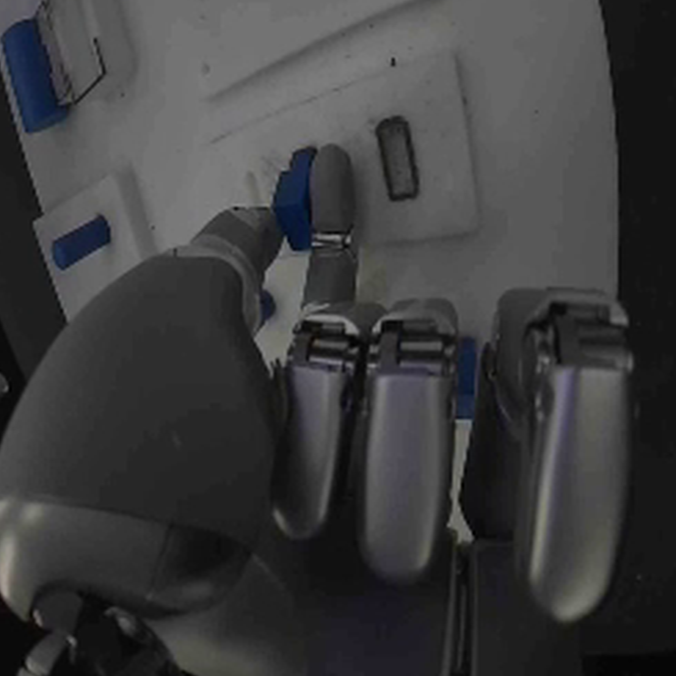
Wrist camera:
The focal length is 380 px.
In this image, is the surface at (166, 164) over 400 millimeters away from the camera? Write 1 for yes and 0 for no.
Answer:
0
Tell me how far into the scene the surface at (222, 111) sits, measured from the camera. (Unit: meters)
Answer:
0.150 meters
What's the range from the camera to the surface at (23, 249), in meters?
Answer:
0.298 meters
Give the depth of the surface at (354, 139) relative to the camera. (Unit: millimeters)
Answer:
129 millimeters
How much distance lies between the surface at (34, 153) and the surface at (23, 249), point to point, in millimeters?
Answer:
130 millimeters
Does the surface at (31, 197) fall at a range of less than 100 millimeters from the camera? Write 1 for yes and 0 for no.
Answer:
0
